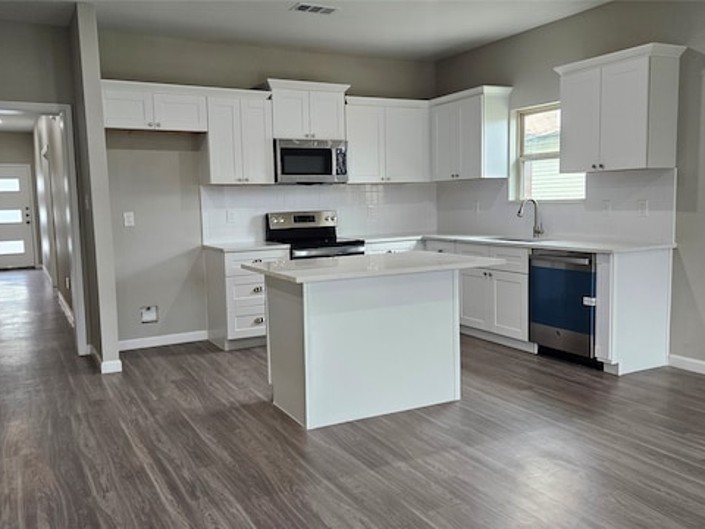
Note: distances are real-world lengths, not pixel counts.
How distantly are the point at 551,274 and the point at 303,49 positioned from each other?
3.14m

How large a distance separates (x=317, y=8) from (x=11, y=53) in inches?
93.5

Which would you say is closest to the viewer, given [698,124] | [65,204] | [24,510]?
[24,510]

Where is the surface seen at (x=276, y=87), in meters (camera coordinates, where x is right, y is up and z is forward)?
(-0.67, 1.56, 5.41)

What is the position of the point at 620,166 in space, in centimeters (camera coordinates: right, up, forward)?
(185, 67, 432)

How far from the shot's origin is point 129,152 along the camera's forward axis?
5.15 m

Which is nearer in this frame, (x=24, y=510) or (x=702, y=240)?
(x=24, y=510)

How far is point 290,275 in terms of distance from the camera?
10.1ft

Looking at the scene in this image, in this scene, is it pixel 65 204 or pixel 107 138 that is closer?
pixel 107 138

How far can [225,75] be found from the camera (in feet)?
18.2

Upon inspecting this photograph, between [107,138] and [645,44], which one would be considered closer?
[645,44]

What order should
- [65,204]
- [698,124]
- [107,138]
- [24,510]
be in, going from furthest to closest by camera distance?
[65,204] > [107,138] > [698,124] > [24,510]

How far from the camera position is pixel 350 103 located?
5.83 meters

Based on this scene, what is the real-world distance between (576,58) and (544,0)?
61 centimetres

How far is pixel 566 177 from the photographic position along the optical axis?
5.22 m

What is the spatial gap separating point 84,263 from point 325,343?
273cm

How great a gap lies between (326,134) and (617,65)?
2499 mm

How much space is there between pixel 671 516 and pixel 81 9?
4.56 metres

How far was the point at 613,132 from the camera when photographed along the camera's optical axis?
4.34 meters

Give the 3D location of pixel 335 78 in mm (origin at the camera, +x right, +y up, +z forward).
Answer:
(-171, 1848, 6115)

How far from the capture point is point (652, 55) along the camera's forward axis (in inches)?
162

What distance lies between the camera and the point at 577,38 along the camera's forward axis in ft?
16.3

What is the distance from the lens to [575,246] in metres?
4.44
